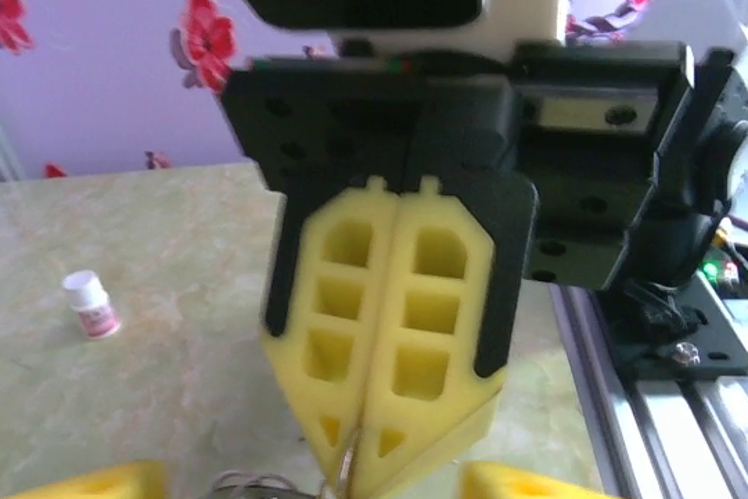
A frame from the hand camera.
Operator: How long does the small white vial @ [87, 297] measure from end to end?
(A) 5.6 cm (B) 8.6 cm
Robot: (A) 5.6 cm
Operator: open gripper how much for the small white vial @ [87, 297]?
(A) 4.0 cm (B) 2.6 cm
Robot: (B) 2.6 cm
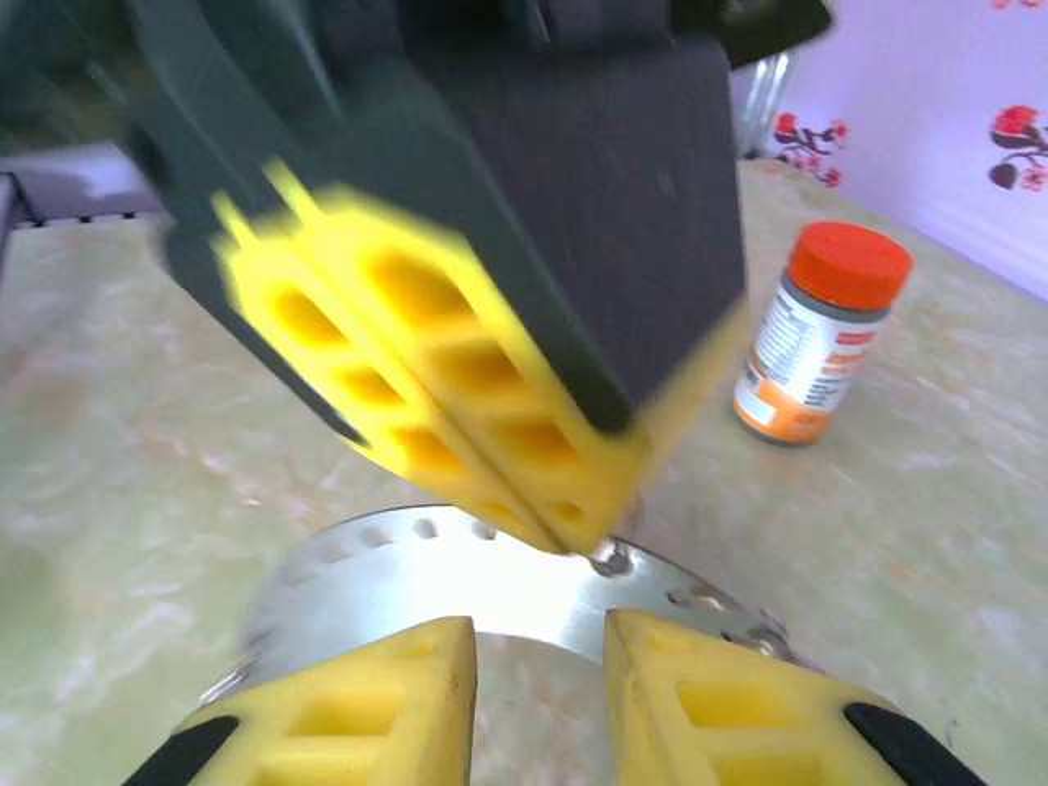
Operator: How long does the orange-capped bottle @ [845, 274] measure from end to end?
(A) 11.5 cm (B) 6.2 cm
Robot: (A) 11.5 cm
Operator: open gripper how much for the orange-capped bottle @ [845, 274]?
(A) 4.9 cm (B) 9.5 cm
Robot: (A) 4.9 cm
